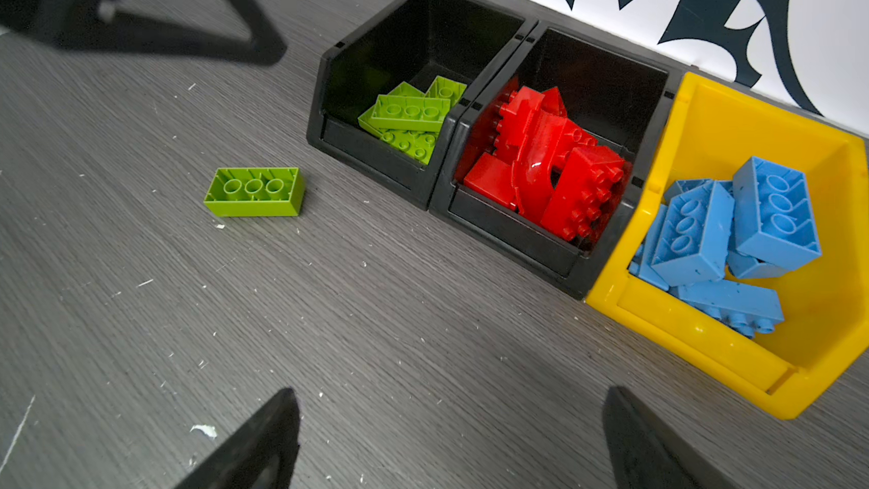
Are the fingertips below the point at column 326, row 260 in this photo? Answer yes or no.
yes
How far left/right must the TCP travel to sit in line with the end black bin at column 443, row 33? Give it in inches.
left 0.8 inches
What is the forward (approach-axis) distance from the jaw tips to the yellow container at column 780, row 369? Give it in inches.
2.6 inches
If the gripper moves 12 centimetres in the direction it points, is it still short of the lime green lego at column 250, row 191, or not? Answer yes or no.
yes
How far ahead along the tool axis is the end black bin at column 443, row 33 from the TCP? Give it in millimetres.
327 millimetres
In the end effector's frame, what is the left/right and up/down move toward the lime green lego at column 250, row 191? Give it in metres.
left 0.169 metres / down 0.023 metres
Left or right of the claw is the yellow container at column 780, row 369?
right
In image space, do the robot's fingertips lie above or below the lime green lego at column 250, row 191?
below
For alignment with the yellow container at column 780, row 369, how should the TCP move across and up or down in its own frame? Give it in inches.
right 6.7 inches / down 2.6 inches
